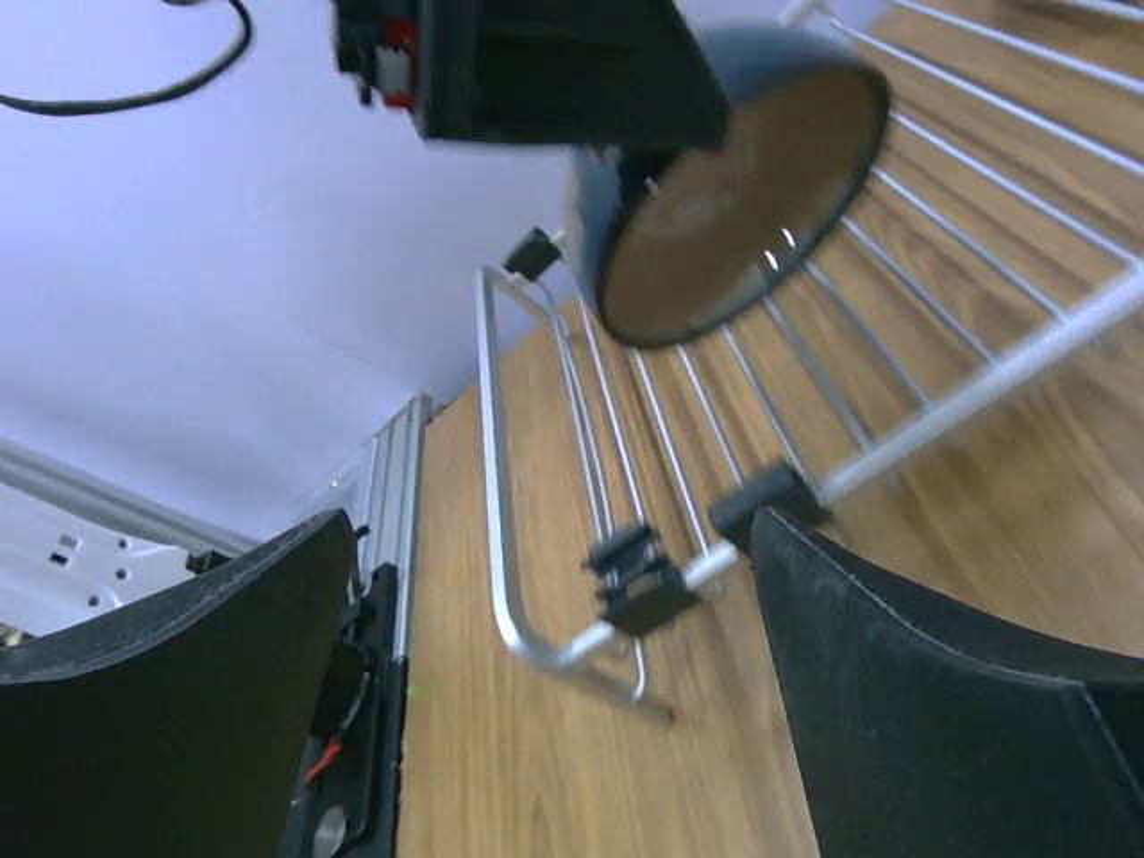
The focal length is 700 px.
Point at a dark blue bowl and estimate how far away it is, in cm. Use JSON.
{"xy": [681, 236], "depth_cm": 24.1}
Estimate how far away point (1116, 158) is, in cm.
27.3
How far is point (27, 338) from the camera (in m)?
0.59
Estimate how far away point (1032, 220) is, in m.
0.29
